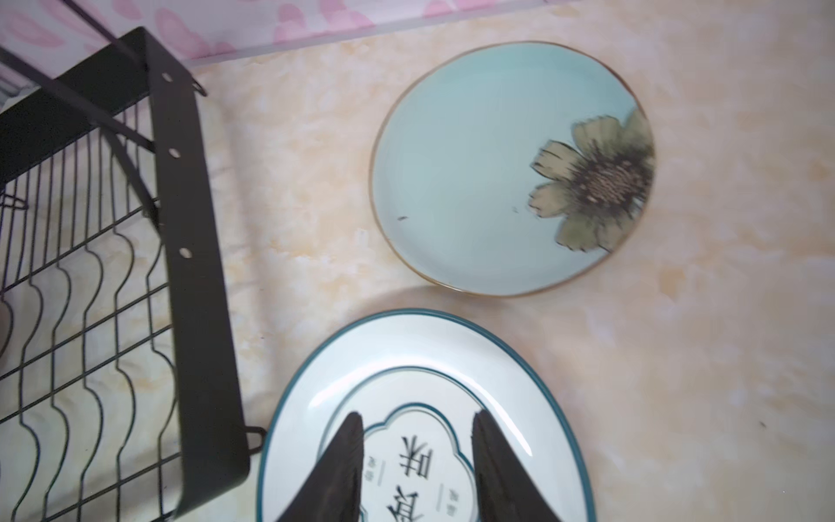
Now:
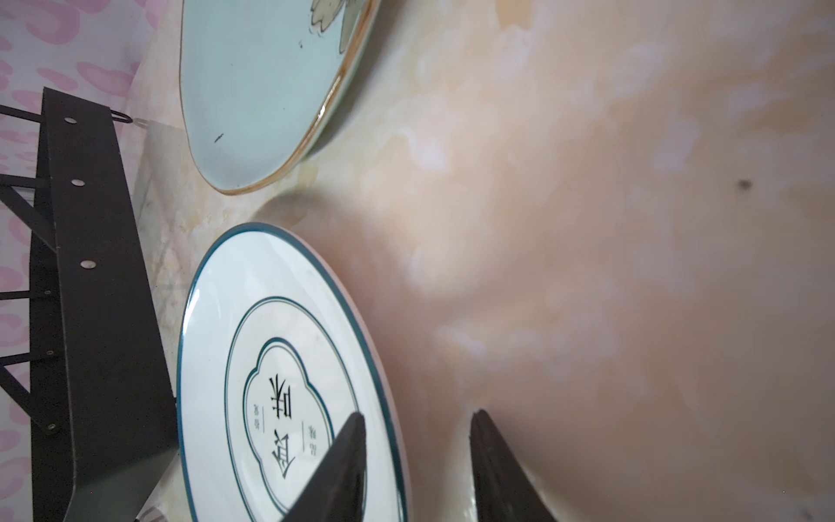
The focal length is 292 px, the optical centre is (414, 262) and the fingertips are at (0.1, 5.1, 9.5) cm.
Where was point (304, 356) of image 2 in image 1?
[458, 429]
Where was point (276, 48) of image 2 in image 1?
[485, 194]
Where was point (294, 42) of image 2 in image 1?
[508, 204]
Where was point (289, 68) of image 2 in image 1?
[497, 216]
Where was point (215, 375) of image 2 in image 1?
[320, 415]
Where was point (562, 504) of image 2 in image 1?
out of view
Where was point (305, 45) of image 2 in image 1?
[518, 213]
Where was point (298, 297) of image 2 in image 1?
[469, 382]
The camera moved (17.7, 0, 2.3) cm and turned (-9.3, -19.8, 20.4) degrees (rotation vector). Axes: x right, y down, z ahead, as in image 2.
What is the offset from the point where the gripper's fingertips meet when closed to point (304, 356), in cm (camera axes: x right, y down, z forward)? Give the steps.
Same point in image 1: (458, 429)
Lens distortion: small
With the camera's turn undone = (458, 429) rotated by (9.3, 19.8, -20.4) degrees = (617, 346)
Disparity in x = 617 − 304 = 313 px
Pixels from centre = 617 − 414 = 203 px
Depth = (focal length × move right − pixels from centre × move ahead) ÷ disparity = (292 × 17.7 − 203 × 2.3) ÷ 313 = (5168.4 − 466.9) ÷ 313 = 4701.5 ÷ 313 = 15.0 cm
Right of the camera ≈ -5.6 cm
Down from the camera ≈ 4.5 cm
From the fingertips = (right, down, depth) − fingertips = (-5.6, 4.5, 15.0) − (0.1, 5.1, 9.5) = (-5.7, -0.6, 5.5) cm
Between the fingers? no
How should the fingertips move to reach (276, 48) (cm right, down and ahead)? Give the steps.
Same point in image 1: (485, 194)
Lens distortion: small
With the camera's turn undone = (485, 194) rotated by (9.3, 19.8, -20.4) degrees = (567, 81)
Disparity in x = 567 − 276 = 291 px
Pixels from centre = 567 − 414 = 153 px
Depth = (focal length × move right − pixels from centre × move ahead) ÷ disparity = (292 × 17.7 − 153 × 2.3) ÷ 291 = (5168.4 − 351.9) ÷ 291 = 4816.5 ÷ 291 = 16.6 cm
Right of the camera ≈ -7.9 cm
Down from the camera ≈ -11.4 cm
From the fingertips = (right, down, depth) − fingertips = (-7.9, -11.4, 16.6) − (0.1, 5.1, 9.5) = (-8.0, -16.5, 7.1) cm
Between the fingers? no
